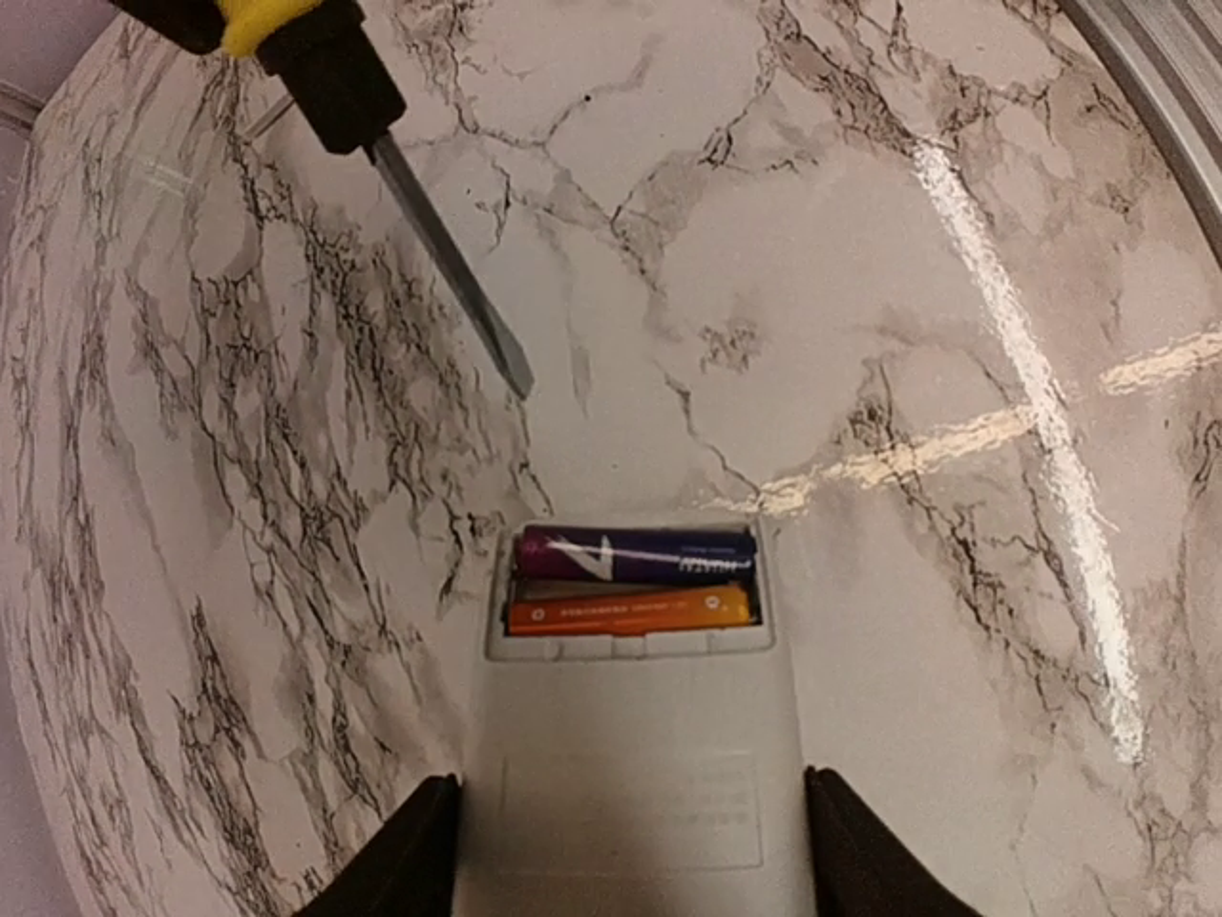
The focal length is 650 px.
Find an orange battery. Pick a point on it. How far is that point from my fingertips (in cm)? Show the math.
Where the fingertips would meet: at (629, 808), depth ~ 9.3 cm
Orange battery: at (715, 606), depth ~ 10.9 cm
Ahead = object depth - fingertip depth = 10.9 - 9.3 = 1.6 cm
Right of the fingertips ~ 1.5 cm
Down from the fingertips ~ -3.0 cm
Distance = sqrt(ahead**2 + right**2 + down**2) = sqrt(1.6**2 + 1.5**2 + (-3.0)**2) = 3.7 cm
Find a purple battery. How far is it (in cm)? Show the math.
Pixel: (554, 553)
Opposite edges: (516, 553), (754, 559)
Size in pixels = sqrt((754 - 516)**2 + (559 - 553)**2) = 238 px
Actual size ~ 4.3 cm
Depth = focal length * actual size / size in pixels = 650 * 4.3 / 238 = 11.7 cm
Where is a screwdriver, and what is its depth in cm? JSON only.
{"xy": [308, 42], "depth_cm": 5.8}
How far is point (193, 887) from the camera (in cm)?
23.4
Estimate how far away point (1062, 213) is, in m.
0.138
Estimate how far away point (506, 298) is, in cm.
18.9
